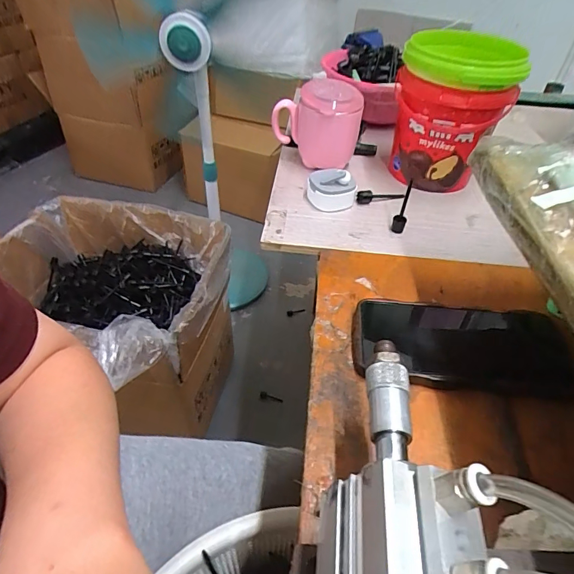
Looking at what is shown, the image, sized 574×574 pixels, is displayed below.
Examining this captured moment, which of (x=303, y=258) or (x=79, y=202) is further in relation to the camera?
(x=303, y=258)

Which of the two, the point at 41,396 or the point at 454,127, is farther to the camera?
the point at 454,127

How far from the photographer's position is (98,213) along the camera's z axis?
3.140ft

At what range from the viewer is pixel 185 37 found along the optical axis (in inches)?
33.08

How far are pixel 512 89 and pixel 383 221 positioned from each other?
19.2 centimetres

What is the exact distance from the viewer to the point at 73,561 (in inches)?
5.70

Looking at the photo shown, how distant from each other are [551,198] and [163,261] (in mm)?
812

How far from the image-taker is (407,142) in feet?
1.645

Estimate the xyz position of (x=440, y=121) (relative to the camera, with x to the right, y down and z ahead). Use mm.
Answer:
(172, -186, 457)

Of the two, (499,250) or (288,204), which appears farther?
(288,204)

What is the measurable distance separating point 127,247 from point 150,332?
0.403 metres

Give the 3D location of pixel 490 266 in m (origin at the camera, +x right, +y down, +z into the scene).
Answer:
(0.206, -0.021, 0.414)

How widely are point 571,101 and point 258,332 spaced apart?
0.950 metres

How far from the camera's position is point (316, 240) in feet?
1.435

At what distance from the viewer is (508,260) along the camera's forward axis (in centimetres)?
42.0

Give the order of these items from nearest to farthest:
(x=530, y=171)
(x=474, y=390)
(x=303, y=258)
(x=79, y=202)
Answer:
(x=530, y=171), (x=474, y=390), (x=79, y=202), (x=303, y=258)

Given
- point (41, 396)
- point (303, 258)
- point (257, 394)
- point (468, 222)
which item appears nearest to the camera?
point (41, 396)

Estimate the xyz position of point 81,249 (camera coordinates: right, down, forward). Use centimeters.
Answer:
(-52.0, -9.6, 103.3)

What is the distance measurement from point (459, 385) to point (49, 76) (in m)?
1.939

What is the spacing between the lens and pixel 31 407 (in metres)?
0.237

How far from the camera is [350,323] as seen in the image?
0.350 m

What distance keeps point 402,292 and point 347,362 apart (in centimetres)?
9.8

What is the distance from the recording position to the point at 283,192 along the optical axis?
0.507 meters
